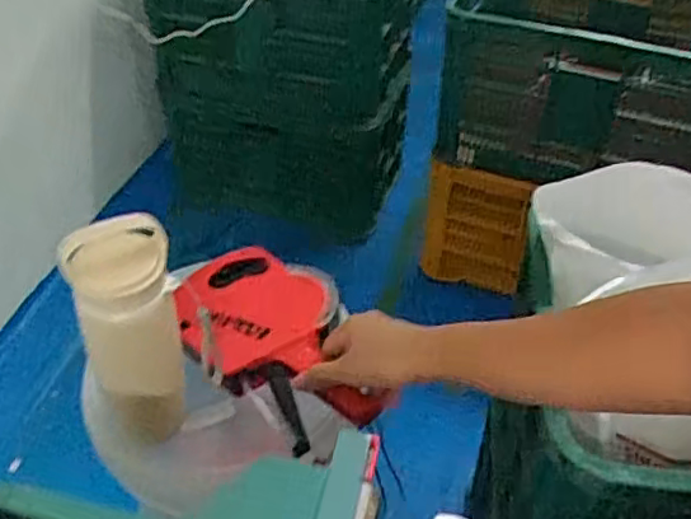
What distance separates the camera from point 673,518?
58.4 cm

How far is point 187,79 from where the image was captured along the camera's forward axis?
4.520 feet

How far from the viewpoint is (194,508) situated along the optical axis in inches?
23.88

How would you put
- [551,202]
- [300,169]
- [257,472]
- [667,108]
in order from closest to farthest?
[257,472], [551,202], [667,108], [300,169]

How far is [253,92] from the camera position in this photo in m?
1.443

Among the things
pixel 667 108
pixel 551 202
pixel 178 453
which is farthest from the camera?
pixel 667 108

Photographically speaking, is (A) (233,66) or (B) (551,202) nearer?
(B) (551,202)

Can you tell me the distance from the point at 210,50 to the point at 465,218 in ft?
1.906

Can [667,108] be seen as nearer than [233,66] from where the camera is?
Yes

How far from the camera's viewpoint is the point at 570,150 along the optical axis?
122.2 centimetres

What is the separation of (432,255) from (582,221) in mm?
736

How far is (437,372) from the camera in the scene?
1.714 ft

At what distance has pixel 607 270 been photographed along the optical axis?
2.214ft

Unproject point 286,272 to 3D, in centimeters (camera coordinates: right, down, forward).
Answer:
(-5.7, 1.3, 67.8)

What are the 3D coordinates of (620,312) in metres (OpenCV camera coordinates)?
(0.175, 0.034, 0.448)

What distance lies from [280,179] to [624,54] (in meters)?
0.848

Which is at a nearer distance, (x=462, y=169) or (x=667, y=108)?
(x=667, y=108)

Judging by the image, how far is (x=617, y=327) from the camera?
1.457 ft

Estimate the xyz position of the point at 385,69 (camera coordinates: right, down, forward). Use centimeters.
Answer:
(8.7, -41.3, 153.3)

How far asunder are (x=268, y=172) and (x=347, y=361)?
44.14 inches

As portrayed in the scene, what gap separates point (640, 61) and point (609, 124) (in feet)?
0.371

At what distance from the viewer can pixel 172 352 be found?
54.5 cm

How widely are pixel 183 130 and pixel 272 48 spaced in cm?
28.2
